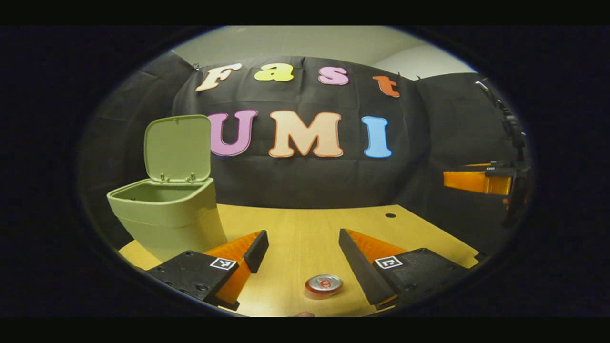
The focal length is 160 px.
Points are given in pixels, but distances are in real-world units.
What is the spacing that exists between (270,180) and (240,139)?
11.31 inches

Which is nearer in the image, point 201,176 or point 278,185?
point 201,176

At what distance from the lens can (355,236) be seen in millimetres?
125

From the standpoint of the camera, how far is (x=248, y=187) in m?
0.780

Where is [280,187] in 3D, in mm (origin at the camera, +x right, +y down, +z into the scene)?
(-131, 86, 787)

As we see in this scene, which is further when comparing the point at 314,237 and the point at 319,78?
the point at 319,78

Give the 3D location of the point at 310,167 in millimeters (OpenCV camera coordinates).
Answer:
(30, -30, 760)

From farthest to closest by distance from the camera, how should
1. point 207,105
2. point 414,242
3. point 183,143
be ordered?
point 207,105 → point 414,242 → point 183,143

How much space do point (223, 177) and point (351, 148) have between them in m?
0.716

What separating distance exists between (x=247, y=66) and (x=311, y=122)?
0.658m

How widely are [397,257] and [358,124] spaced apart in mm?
766

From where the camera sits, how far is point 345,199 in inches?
32.48

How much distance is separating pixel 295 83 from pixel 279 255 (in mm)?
932

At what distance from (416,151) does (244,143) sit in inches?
40.46

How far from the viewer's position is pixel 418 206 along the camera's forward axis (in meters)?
0.846

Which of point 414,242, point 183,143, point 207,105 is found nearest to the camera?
point 183,143

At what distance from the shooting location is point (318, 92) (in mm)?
708

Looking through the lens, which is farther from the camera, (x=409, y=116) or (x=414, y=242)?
(x=409, y=116)

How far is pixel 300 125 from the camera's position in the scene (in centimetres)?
70.4

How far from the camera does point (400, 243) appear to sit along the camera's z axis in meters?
0.434

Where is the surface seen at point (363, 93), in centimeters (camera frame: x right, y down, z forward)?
(34.1, -52.8, 71.1)

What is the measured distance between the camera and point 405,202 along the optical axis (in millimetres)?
844

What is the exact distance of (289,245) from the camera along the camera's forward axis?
48.5cm
